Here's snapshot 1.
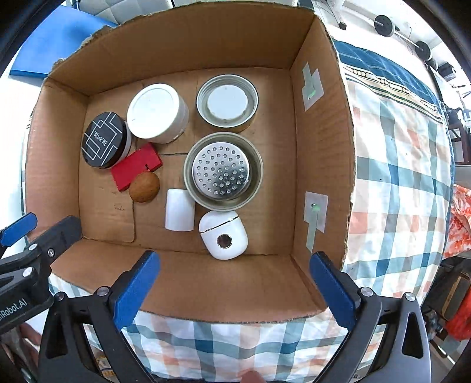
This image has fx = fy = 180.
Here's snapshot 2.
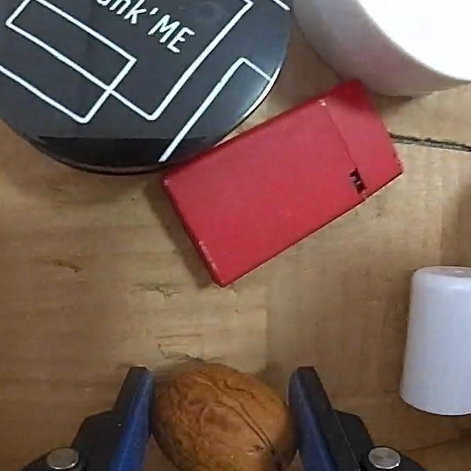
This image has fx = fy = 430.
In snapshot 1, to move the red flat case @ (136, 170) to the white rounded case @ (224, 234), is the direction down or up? down
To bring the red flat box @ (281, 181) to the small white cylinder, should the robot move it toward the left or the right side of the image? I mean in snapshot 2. right
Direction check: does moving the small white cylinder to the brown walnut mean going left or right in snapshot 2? left
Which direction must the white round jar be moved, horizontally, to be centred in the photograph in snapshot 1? right
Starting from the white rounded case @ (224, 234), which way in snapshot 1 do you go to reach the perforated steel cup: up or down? up
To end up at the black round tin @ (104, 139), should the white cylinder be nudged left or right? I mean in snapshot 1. left
